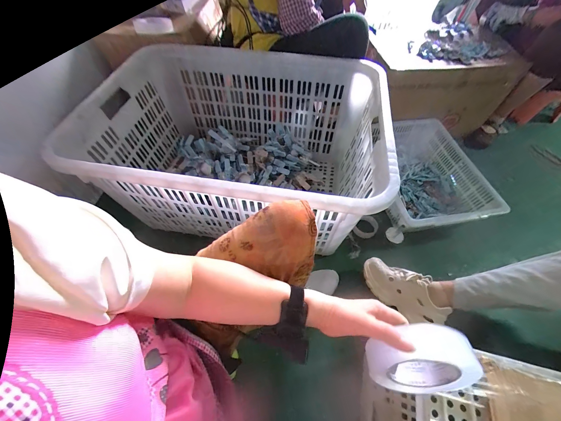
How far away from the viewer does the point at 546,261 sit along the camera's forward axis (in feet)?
1.926

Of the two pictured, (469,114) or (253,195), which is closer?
(253,195)

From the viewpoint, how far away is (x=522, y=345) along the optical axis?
2.317 ft

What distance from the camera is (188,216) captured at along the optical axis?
695 millimetres

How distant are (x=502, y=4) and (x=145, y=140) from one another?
5.185 feet

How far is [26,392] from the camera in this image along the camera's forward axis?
0.133 meters

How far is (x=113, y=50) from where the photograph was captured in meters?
0.809

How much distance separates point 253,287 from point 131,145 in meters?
0.771

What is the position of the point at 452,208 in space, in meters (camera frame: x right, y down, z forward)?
(0.668, -0.007, 0.918)

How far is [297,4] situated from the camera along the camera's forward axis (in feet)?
2.454

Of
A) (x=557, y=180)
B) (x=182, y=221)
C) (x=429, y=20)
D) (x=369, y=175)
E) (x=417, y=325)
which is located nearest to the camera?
(x=417, y=325)

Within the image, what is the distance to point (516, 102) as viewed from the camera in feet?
3.397

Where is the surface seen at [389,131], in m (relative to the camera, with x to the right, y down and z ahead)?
(0.268, -0.194, 0.582)

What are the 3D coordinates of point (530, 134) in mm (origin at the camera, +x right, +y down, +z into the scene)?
(1329, -406, 1253)

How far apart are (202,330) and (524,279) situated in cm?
74.9

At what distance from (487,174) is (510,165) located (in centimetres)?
11.7

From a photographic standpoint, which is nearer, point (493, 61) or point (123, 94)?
point (123, 94)

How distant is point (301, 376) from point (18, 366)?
0.703m

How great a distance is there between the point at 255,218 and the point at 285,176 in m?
0.562

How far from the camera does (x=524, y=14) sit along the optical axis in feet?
3.195

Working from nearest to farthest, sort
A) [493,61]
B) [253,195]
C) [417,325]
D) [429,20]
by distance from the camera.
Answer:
[417,325] → [253,195] → [493,61] → [429,20]

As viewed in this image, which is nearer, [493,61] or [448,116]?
[493,61]

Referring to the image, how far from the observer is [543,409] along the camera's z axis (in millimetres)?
381
